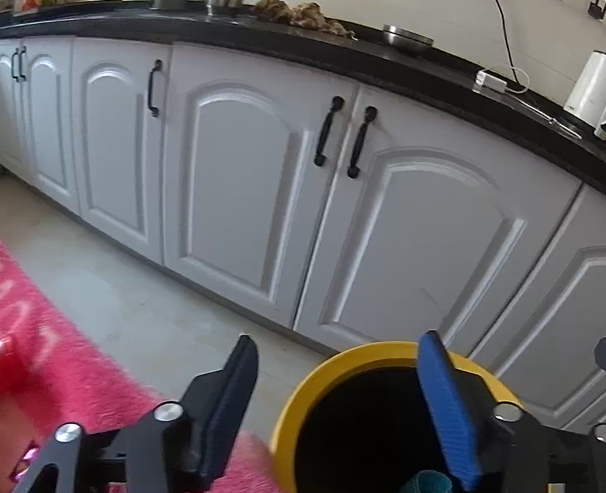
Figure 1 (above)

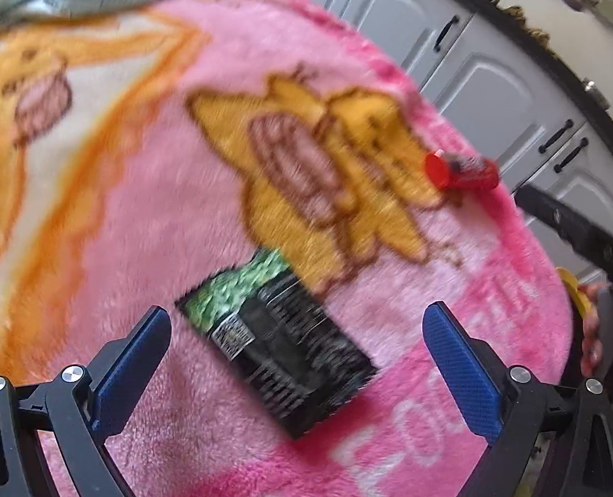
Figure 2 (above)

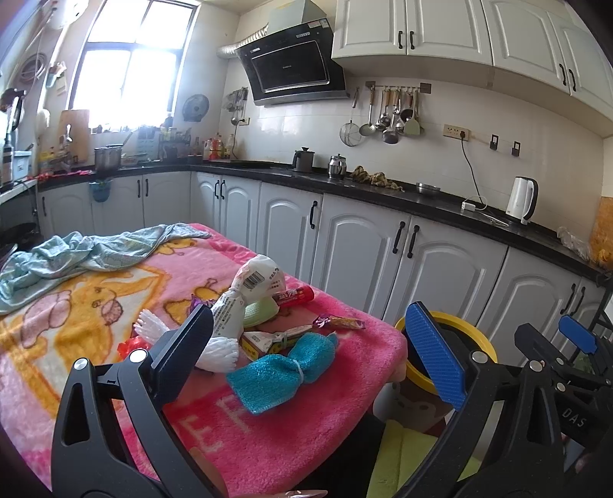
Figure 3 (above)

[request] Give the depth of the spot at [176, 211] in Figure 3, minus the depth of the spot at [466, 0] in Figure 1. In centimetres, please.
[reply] 88.9
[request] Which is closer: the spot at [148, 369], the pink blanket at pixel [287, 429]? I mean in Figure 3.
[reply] spot at [148, 369]
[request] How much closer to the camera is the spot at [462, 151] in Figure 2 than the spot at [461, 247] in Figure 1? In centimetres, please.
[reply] 28.3
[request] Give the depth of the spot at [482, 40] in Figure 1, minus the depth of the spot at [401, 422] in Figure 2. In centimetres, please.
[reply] 67.4
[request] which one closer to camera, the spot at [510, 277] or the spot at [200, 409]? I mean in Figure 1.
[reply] spot at [200, 409]
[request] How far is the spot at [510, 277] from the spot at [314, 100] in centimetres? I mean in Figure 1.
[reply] 46.6
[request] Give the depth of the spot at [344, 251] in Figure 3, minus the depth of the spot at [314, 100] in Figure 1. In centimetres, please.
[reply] 45.9
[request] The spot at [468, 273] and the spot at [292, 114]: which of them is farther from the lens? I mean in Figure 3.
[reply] spot at [292, 114]
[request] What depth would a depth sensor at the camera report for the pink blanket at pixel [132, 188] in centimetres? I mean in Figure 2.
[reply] 14.1
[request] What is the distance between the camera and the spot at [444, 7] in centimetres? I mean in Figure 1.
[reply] 80.8
